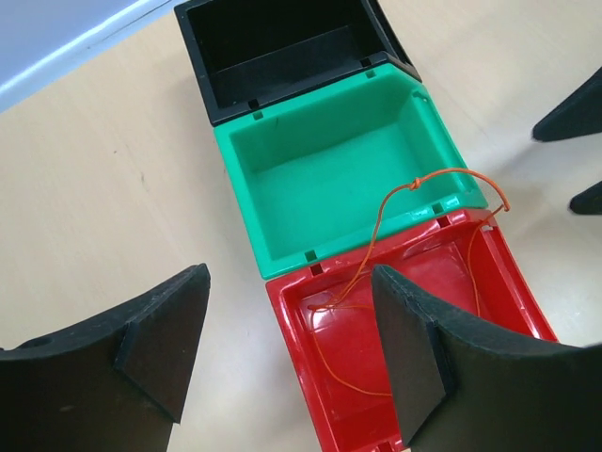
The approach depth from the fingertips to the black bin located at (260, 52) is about 27.9 cm.
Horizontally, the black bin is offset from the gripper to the left.
